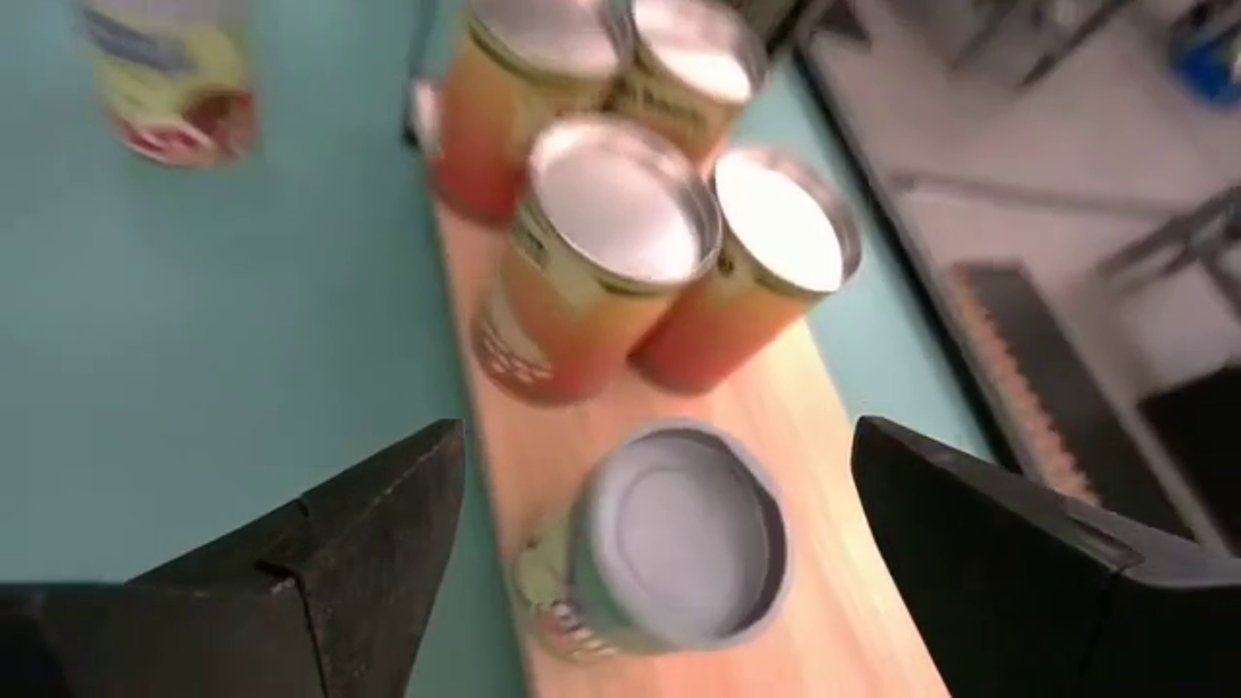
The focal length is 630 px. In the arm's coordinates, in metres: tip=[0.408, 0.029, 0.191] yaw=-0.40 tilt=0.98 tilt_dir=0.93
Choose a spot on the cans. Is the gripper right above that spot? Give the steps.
Cans: at (673, 534)
Going straight down, the gripper lands at: (534, 590)
Error right in the image ~ 0.030 m
Error up in the image ~ 0.011 m
Image right, in the arm's axes = (cos(yaw), sin(yaw)) = (cos(-0.40), sin(-0.40)) = (0.921, -0.389)
Image up, in the arm's axes = (-sin(yaw), cos(yaw)) = (0.389, 0.921)
Move = error right * image right + error up * image up = 0.030 * (0.921, -0.389) + 0.011 * (0.389, 0.921) = (0.032, -0.002) m
Goal = tip + move = (0.408, 0.029) + (0.032, -0.002) = (0.440, 0.027) m
Length of the move = sqrt(0.032**2 + (-0.002)**2) = 0.032 m
Lined up (within 0.02 m)? 0.032 >= 0.02, so no
